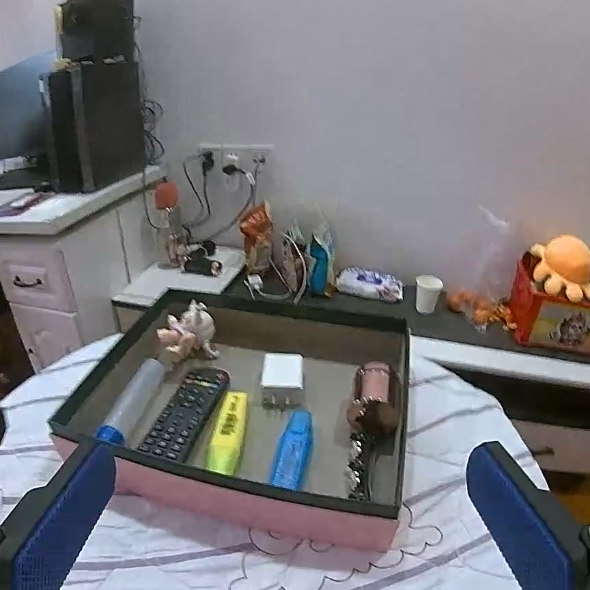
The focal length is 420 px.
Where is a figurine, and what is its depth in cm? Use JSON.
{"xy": [187, 334], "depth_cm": 42.8}
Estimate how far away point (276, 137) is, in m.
1.15
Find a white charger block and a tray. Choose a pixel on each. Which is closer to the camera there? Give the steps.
White charger block: pixel (282, 371), depth ≈ 40.6 cm
Tray: pixel (335, 343), depth ≈ 45.6 cm
Comparison: 40.6 < 45.6
Answer: white charger block
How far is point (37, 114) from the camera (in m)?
1.11
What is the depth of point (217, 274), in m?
1.22
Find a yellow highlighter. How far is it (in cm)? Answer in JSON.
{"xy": [225, 444], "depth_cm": 33.4}
